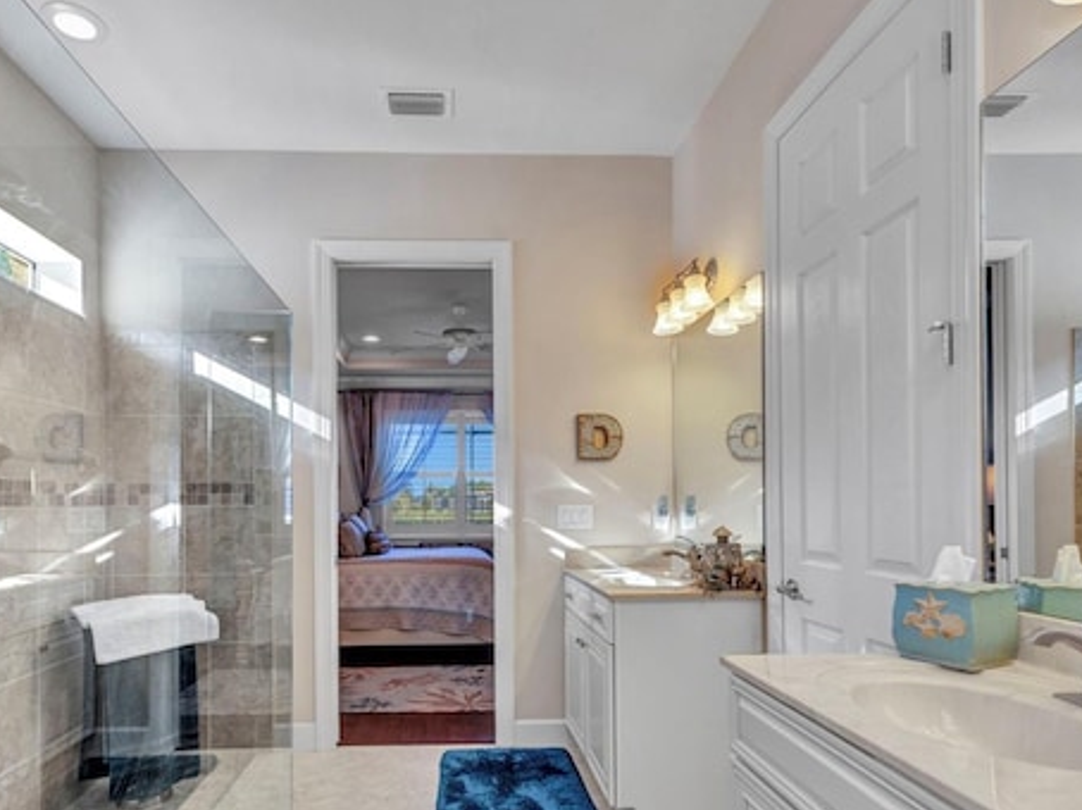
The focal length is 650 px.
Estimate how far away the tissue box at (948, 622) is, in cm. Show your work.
Opposite edges: (891, 627), (1019, 627)
True size ≈ 22.7 cm
Size in the image = 1019 - 891 = 128 px
Depth = focal length · true size / size in the image = 650 · 22.7 / 128 = 115.3 cm
